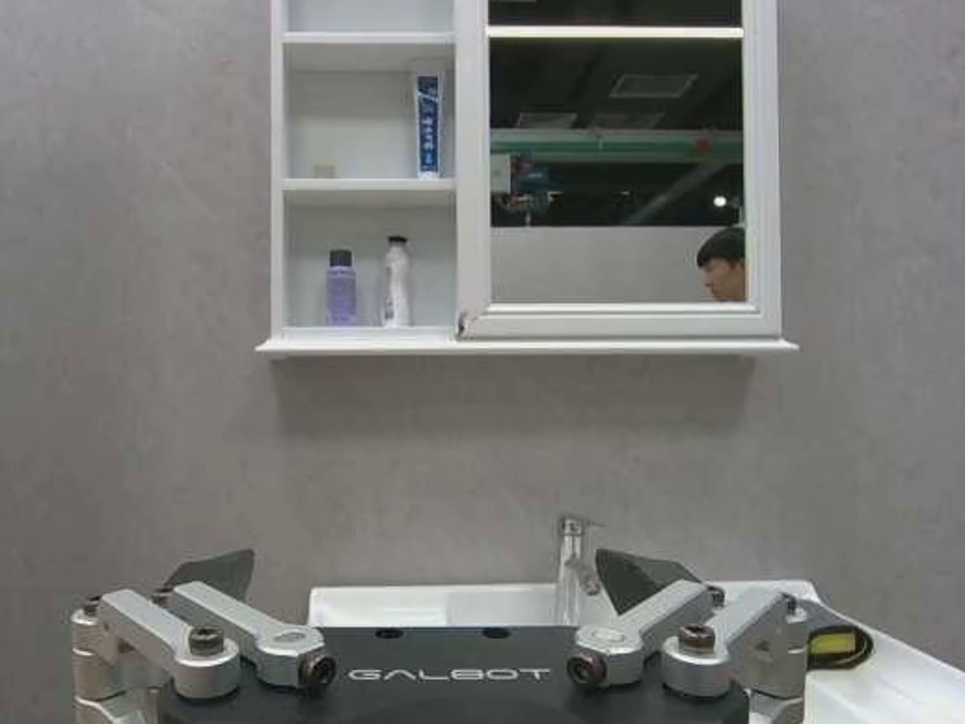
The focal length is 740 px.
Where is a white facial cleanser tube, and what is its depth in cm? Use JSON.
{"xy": [429, 79], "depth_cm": 116.1}
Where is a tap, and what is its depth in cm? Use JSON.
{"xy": [578, 585], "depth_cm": 111.1}
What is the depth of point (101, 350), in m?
1.202
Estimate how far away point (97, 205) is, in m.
1.205
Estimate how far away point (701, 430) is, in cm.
120.3
